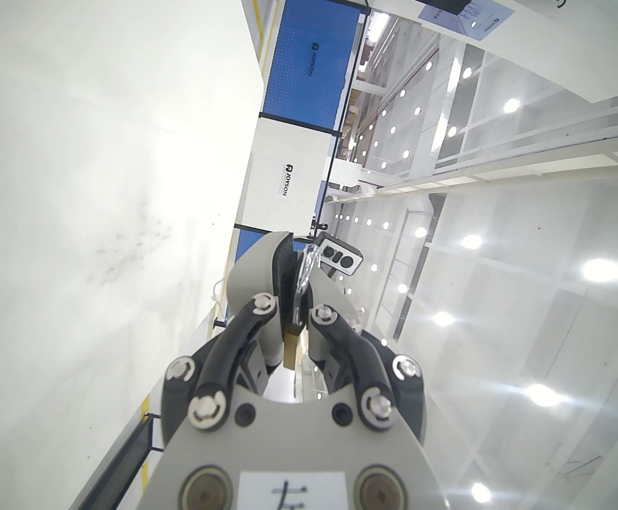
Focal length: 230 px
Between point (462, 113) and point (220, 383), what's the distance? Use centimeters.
about 862.5 cm

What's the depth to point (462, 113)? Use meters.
about 6.174 m

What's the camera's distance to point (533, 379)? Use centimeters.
about 424.6 cm

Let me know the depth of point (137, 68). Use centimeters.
about 16.5 cm

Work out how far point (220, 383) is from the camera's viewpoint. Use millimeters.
about 85 mm

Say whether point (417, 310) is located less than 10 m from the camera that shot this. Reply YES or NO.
YES

